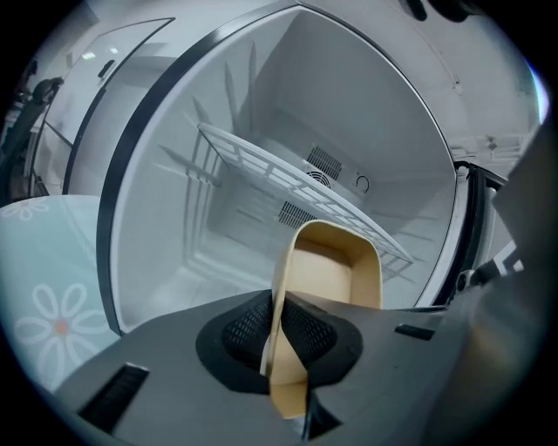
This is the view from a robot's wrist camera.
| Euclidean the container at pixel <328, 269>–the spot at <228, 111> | 209 mm. |
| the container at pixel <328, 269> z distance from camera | 145 mm. |
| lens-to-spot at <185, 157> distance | 92 mm. |
